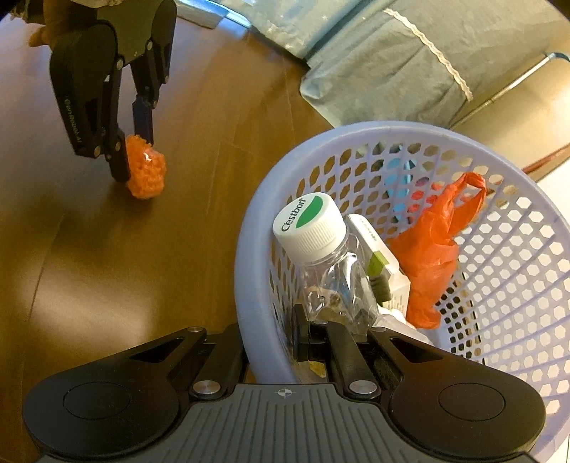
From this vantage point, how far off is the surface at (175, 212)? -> That's 296 mm.
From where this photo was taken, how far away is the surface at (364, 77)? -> The surface at (364, 77) sits about 654 mm away.
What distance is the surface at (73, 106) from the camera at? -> The surface at (73, 106) sits about 117 mm away.
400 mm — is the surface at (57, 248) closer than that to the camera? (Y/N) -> Y
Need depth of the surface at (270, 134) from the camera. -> Its depth is about 495 mm.
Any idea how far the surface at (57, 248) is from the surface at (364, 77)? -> Somewhere around 824 mm.
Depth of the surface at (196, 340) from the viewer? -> About 72 mm from the camera.
